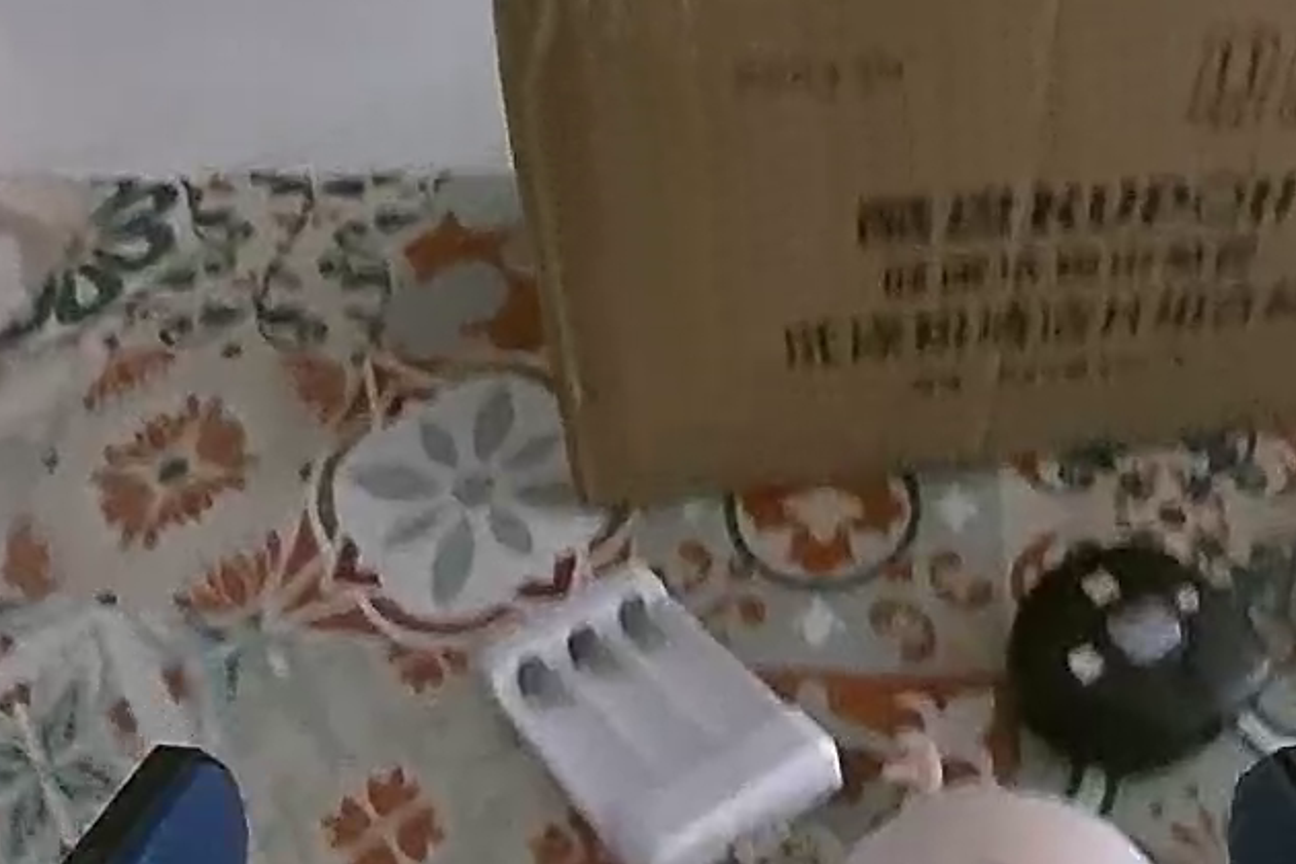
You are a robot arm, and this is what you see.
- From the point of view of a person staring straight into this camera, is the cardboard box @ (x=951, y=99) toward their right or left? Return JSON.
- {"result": "left"}
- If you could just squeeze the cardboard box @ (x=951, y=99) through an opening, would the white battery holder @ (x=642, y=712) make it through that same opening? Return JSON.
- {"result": "yes"}
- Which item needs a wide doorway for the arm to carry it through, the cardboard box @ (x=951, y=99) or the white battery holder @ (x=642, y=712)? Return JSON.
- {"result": "the cardboard box"}
